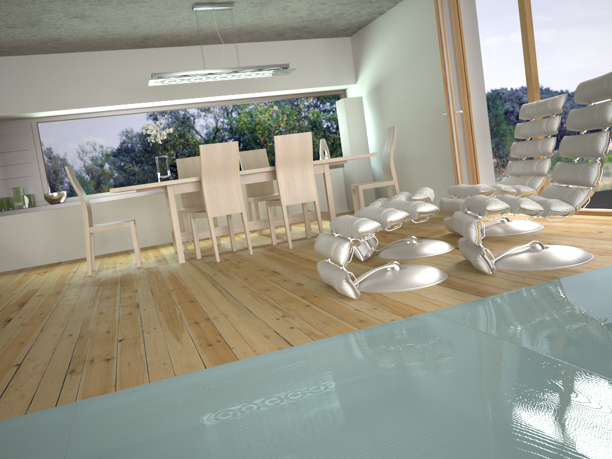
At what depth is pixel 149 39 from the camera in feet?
20.5

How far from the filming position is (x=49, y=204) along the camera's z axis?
6.66 m

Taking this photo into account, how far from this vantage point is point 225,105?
7382 mm

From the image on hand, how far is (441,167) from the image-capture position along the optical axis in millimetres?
5907

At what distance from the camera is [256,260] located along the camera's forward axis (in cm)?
440

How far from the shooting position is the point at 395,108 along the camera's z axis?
21.8ft

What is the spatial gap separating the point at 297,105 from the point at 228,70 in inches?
96.7

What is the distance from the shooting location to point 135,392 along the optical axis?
185 centimetres

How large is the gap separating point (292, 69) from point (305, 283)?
3.00 meters

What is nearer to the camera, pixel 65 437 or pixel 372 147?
pixel 65 437

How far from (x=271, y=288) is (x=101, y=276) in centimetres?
220

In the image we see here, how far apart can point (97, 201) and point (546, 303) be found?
5576mm

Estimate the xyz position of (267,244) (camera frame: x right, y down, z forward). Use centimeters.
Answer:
(-38, 31, 527)

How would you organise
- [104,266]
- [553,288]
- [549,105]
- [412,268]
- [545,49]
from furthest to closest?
[104,266] > [545,49] > [549,105] > [412,268] > [553,288]

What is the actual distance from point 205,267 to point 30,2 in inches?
109

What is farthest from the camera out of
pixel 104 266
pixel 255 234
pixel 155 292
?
pixel 255 234

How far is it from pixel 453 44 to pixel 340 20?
1.93 meters

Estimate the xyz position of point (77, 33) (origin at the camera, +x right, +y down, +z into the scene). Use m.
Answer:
(-2.42, -1.91, 5.62)

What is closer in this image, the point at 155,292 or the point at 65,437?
the point at 65,437

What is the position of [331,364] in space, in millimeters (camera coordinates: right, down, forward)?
(89, 530, 1857)

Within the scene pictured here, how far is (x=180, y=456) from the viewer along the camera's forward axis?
137 cm

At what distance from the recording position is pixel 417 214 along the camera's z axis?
2.70 m

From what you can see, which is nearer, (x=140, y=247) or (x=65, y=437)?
(x=65, y=437)
